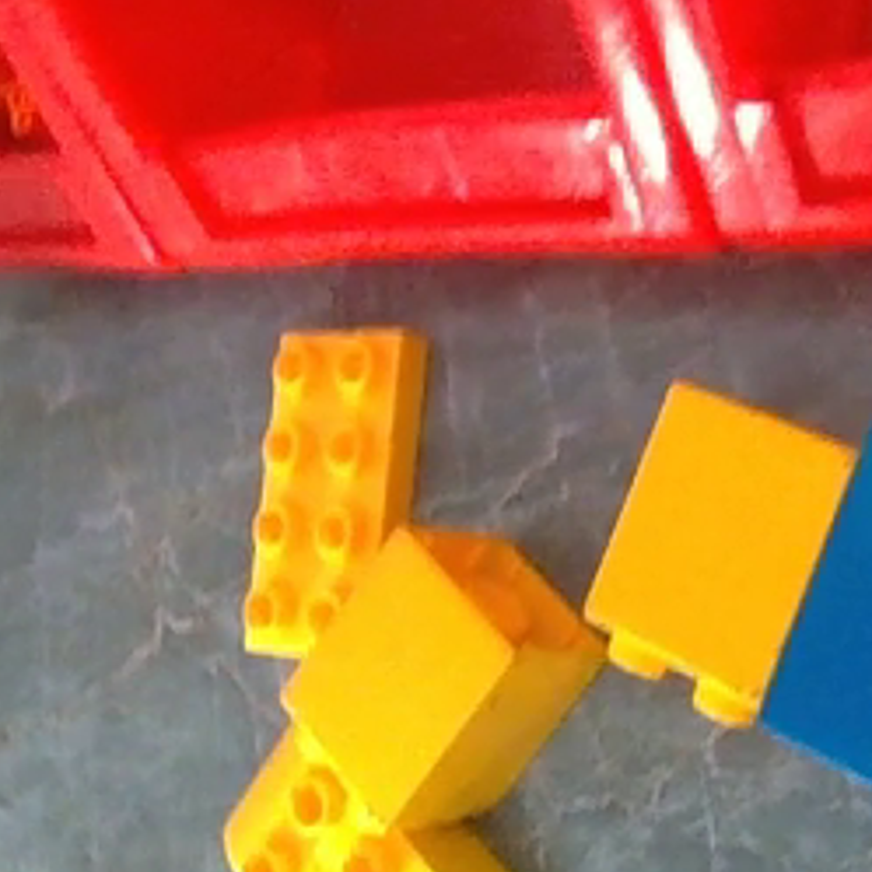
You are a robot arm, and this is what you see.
Is the yellow lego @ (737,495) too wide for a parallel gripper with a 6 cm stroke? -> no
Horizontally speaking, does the yellow lego @ (737,495) need to move left or right to be in the middle of the image? -> left
